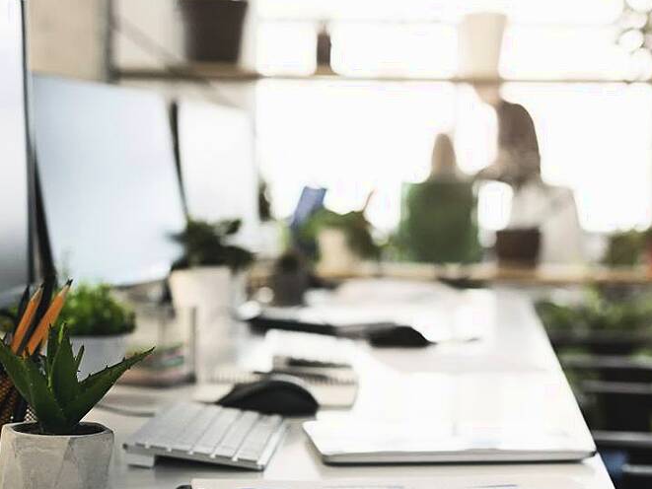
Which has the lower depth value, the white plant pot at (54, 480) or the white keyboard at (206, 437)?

The white plant pot is nearer the lens.

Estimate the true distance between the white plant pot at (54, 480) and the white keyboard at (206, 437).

~0.30 m

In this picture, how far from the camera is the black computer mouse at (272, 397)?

It's about 1.76 m away.

